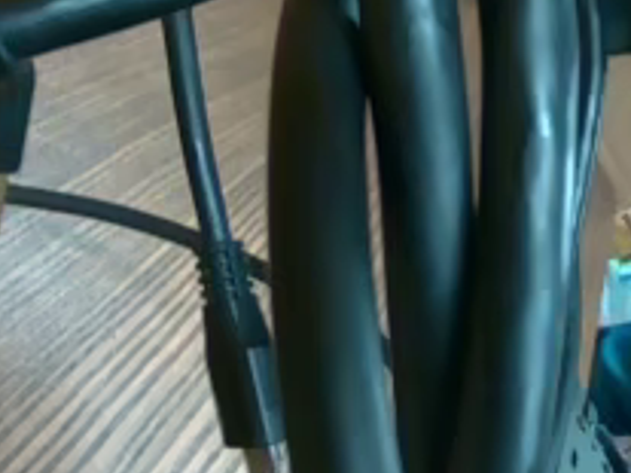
From the camera, how far is the point at <507, 419>? Use a full sentence. -> The point at <507, 419> is at a depth of 2.7 in.
How far away from the viewer does the point at <547, 80> sit? Use a full sentence. -> The point at <547, 80> sits 2.7 in from the camera.
Farther one, the point at <166, 328> or the point at <504, 123>? Use a full sentence. -> Of the point at <166, 328> and the point at <504, 123>, the camera is farther from the point at <166, 328>.
